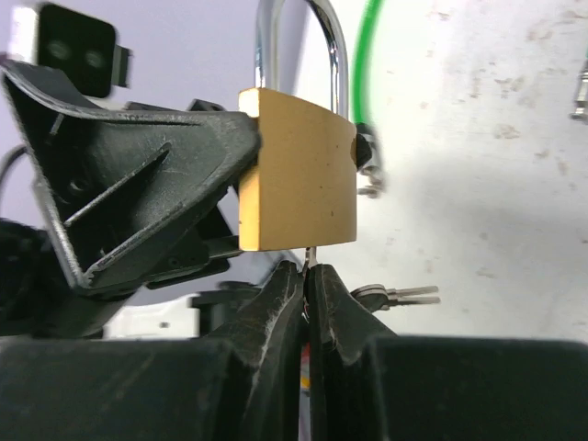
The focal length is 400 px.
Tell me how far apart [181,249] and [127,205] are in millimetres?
40

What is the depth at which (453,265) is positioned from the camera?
0.306m

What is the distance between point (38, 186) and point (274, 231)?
0.092 metres

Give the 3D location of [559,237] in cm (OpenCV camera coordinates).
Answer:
(15.7, 1.0, 22.6)

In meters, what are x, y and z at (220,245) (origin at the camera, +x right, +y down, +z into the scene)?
(-0.037, 0.013, 0.206)

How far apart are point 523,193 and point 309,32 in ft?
1.642

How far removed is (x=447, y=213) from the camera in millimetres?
316

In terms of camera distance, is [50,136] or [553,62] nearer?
[50,136]

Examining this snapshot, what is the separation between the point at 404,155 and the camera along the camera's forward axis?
0.377 metres

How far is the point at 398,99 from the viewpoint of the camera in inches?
15.48

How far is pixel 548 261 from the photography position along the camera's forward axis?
0.232 metres

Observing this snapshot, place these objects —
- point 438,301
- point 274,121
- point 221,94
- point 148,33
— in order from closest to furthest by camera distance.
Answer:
point 274,121 → point 438,301 → point 148,33 → point 221,94

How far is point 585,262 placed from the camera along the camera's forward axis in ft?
0.693

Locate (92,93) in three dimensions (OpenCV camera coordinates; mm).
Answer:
(-110, -70, 222)

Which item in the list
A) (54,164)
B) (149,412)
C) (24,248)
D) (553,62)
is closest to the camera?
(149,412)

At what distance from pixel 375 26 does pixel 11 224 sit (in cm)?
40.0

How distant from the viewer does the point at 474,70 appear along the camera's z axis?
300 millimetres

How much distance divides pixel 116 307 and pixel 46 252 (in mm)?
48

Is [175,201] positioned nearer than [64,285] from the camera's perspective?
Yes

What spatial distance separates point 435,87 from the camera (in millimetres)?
342

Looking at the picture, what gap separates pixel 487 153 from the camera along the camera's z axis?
0.282 m

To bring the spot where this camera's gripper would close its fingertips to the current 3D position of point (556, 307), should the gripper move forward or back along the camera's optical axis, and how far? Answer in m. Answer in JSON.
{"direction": "forward", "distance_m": 0.075}

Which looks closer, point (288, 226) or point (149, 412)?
point (149, 412)

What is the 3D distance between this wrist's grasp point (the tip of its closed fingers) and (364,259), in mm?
292

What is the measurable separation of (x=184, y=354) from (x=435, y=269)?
0.318 m

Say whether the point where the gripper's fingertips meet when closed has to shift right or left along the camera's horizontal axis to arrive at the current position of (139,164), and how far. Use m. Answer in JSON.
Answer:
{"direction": "left", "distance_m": 0.059}

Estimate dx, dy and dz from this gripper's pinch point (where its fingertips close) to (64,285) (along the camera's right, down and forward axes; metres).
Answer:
(-0.127, 0.017, 0.070)
